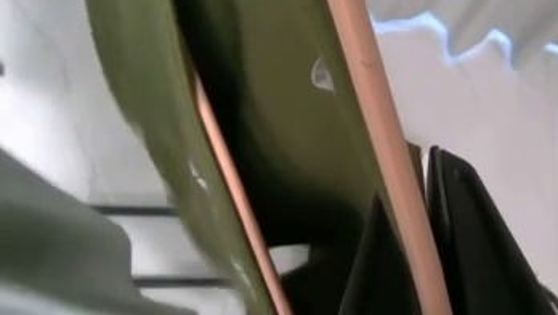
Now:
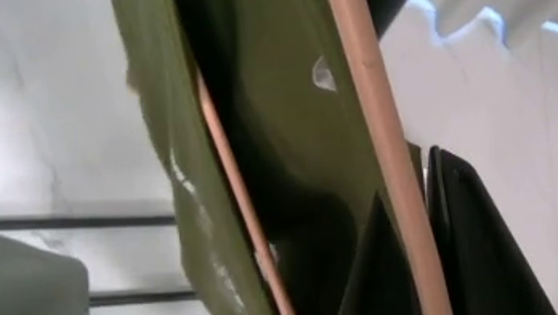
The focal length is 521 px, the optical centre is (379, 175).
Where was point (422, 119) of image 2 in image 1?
[428, 129]
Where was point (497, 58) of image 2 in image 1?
[506, 78]
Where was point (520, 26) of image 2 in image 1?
[526, 47]
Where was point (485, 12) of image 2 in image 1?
[493, 34]
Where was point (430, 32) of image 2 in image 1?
[442, 52]
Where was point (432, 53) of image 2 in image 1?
[444, 71]
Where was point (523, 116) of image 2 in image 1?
[530, 131]
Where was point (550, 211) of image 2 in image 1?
[556, 221]
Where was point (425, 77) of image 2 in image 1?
[437, 93]
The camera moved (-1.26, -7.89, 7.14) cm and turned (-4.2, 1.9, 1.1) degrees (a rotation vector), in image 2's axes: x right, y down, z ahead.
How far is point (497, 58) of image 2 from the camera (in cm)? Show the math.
Match in image 1: (506, 78)
Lens distortion: small
Corrected for the turn = (506, 78) rotated by (4.2, -1.9, -1.1) degrees = (488, 36)
Parallax in y = 36 - 58 = -22 px
Pixels from centre = 36 - 175 = -139 px
Depth = (focal length * move down - pixels from centre * move ahead) / parallax = (521 * (-7.89) - (-139) * 7.14) / (-22) = (-4110.69 - (-992.46)) / (-22) = -3118.23 / (-22) = 141.7 cm
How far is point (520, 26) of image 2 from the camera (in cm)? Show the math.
Match in image 1: (526, 47)
Lens distortion: small
Corrected for the turn = (526, 47) rotated by (4.2, -1.9, -1.1) degrees = (508, 4)
Parallax in y = 4 - 26 = -22 px
Pixels from centre = 4 - 175 = -171 px
Depth = (focal length * move down - pixels from centre * move ahead) / parallax = (521 * (-7.89) - (-171) * 7.14) / (-22) = (-4110.69 - (-1220.94)) / (-22) = -2889.75 / (-22) = 131.4 cm
